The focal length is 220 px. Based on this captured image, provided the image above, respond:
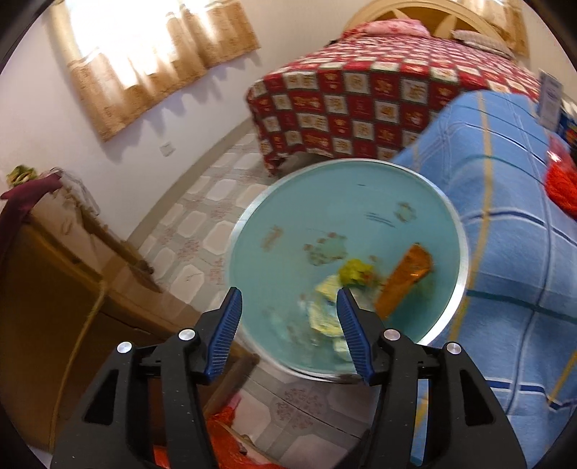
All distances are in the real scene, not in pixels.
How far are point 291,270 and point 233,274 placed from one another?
4.80 inches

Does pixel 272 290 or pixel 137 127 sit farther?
pixel 137 127

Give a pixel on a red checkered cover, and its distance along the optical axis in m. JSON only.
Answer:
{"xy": [361, 97], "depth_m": 0.619}

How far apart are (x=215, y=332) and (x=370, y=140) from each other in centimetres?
85.2

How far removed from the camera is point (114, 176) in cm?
103.3

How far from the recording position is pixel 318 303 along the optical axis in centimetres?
30.1

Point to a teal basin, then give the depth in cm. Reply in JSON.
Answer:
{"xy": [335, 213], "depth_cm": 29.4}

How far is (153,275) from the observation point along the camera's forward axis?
110.1cm

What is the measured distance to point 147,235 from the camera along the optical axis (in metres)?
1.347

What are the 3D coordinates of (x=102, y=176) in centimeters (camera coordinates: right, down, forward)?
(-113.3, -37.2, 96.0)

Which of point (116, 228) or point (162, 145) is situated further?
point (162, 145)

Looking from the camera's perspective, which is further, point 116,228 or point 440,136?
point 116,228

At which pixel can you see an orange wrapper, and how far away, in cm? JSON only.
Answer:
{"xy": [406, 281], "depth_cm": 21.1}

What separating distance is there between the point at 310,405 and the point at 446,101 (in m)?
1.020

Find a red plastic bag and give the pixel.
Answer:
[223, 433]

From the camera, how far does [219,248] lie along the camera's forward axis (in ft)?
3.472

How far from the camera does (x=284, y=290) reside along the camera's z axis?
0.291 m

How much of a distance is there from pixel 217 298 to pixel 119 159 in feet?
3.500

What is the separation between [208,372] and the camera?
61 millimetres

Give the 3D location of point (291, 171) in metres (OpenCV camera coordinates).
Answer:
(0.015, -0.370, 1.222)

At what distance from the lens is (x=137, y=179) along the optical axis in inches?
46.63

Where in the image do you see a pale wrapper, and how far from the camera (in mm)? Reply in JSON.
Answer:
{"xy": [325, 309], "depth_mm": 294}

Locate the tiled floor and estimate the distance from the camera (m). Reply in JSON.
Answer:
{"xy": [201, 217], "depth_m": 1.255}
